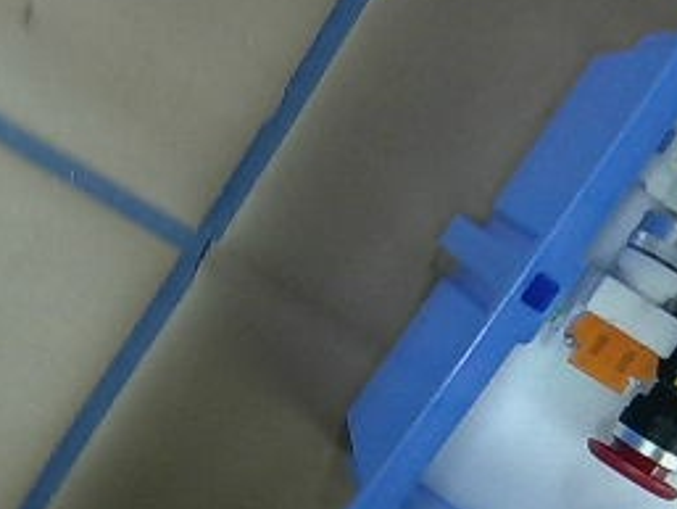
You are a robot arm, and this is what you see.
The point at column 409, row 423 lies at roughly 39.7 cm from the camera.
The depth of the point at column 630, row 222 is 45.6 cm.
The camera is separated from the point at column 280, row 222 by 48.2 cm.
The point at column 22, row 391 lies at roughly 48.4 cm from the camera.
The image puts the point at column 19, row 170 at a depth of 47.4 cm.
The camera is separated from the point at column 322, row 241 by 48.4 cm.
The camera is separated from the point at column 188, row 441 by 49.1 cm.
